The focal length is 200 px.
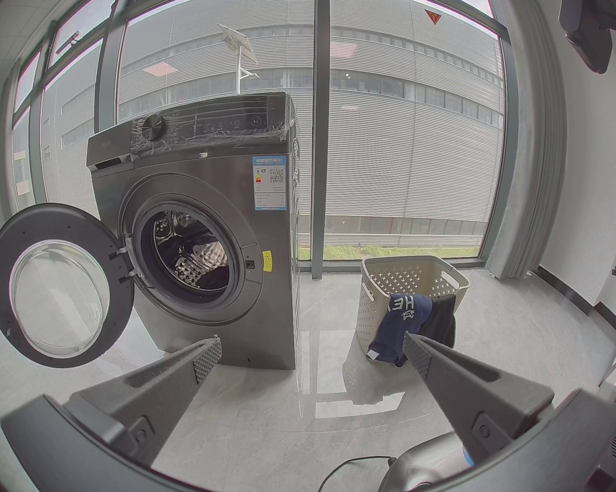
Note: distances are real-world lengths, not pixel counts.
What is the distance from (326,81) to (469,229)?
146.7 centimetres

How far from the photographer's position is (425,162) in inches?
42.08

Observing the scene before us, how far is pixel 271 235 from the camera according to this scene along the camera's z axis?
415 millimetres

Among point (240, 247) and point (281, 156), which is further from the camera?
point (240, 247)

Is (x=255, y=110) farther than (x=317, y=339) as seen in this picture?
No

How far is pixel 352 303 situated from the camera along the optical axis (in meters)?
1.008

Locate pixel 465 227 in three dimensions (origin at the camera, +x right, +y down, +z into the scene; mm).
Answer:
(1232, -143, 1265)

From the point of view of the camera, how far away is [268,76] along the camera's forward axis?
828 millimetres

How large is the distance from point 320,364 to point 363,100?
4.367 feet

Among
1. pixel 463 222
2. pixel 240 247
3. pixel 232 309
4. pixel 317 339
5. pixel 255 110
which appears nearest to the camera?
pixel 255 110

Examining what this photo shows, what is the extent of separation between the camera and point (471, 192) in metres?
1.149

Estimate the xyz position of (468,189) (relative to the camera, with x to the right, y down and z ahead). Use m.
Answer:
(1.170, -0.410, 1.138)

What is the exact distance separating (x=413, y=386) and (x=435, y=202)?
44.87 inches

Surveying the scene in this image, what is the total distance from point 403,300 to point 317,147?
0.789 meters

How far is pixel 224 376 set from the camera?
604 millimetres

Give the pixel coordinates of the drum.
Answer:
(187, 255)

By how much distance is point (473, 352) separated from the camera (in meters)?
0.634

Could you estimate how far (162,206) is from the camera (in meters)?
0.389
